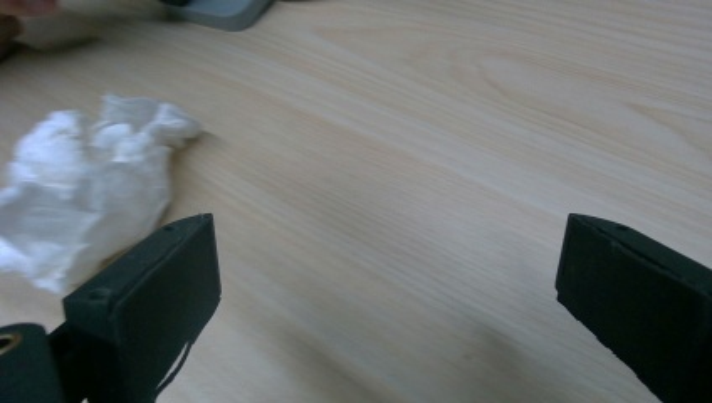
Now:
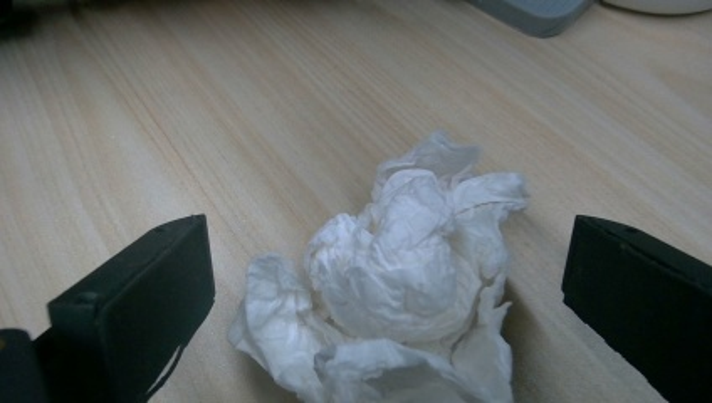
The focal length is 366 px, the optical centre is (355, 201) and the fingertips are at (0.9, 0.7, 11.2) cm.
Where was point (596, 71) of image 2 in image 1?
[276, 41]
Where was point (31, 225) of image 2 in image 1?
out of view
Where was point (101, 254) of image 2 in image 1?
out of view
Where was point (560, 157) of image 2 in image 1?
[247, 98]
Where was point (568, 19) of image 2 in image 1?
[247, 14]
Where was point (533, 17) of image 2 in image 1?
[218, 18]
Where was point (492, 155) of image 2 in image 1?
[198, 108]
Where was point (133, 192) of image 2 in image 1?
out of view
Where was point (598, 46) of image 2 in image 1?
[280, 26]
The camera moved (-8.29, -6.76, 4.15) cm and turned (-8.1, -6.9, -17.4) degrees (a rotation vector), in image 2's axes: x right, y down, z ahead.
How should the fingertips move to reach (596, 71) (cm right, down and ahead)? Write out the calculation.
In image 1: (276, 41)
Lens distortion: small
Without the rotation = (276, 41) rotated by (8.1, 6.9, 17.4) degrees = (379, -33)
Shift in x = 379 - 596 = -217 px
Pixels from centre = 379 - 355 = 24 px
Depth = (focal length * move right - pixels from centre * move ahead) / shift = (366 * (-8.29) - 24 * 4.15) / (-217) = (-3034.14 - 99.6) / (-217) = -3133.74 / (-217) = 14.4 cm
Right of the camera = (x - centre x) * depth / focal length = (596 - 355) * 14.4 / 366 = 9.5 cm
Down from the camera = (y - centre y) * depth / focal length = (71 - 201) * 14.4 / 366 = -5.1 cm
From the fingertips = (right, down, depth) - fingertips = (9.5, -5.1, 14.4) - (0.9, 0.7, 11.2) = (8.6, -5.8, 3.2) cm
Between the fingers? no
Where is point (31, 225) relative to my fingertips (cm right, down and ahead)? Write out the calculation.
In image 1: out of view, so can't triangulate
Depth ≈ 12.4 cm
Right of the camera = (x - centre x) * depth / focal length = (31 - 355) * 12.4 / 366 = -11.0 cm
Down from the camera = (y - centre y) * depth / focal length = (225 - 201) * 12.4 / 366 = 0.8 cm
From the fingertips = (right, down, depth) - fingertips = (-11.0, 0.8, 12.4) - (0.9, 0.7, 11.2) = (-11.9, 0.1, 1.2) cm
Between the fingers? no
